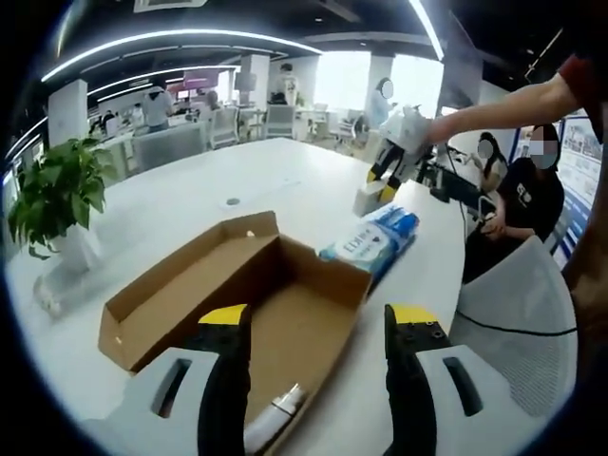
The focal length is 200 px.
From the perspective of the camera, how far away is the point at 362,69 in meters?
3.782

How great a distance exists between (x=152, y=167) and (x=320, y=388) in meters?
1.158

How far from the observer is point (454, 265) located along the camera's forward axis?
396mm

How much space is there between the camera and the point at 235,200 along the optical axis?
54.2 cm

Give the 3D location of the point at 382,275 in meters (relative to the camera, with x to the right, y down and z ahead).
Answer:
(0.137, 0.106, 0.368)

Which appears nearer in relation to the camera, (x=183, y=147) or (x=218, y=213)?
(x=218, y=213)

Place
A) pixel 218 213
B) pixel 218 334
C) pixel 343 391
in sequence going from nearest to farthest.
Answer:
pixel 218 334, pixel 343 391, pixel 218 213

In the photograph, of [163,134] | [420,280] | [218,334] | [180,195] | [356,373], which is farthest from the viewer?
[163,134]

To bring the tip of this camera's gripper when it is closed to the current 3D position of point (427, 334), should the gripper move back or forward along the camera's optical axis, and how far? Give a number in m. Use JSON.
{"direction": "back", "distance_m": 0.056}

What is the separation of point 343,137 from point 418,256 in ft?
13.035

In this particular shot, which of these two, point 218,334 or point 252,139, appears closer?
point 218,334

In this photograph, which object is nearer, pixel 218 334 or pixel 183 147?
pixel 218 334

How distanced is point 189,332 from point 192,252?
0.183 meters

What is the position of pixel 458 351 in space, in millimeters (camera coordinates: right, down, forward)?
(57, 51, 50)

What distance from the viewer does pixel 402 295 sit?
1.069ft

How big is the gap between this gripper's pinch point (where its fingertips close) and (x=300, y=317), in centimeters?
18.2

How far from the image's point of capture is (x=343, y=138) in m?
3.925

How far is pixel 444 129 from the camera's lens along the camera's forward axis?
28.6cm

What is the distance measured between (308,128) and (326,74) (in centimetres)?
189.2

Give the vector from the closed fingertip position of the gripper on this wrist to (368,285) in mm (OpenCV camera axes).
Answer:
(78, 36, 130)

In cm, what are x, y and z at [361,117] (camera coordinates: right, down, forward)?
(102.9, -216.5, 373.3)

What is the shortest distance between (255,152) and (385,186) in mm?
760

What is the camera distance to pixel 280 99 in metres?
2.805

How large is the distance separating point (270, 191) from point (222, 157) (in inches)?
17.60

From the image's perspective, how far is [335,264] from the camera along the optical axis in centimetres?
27.4

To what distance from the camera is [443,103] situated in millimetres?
936

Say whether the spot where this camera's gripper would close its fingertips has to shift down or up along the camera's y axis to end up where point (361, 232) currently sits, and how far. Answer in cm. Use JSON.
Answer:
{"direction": "up", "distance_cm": 3.0}
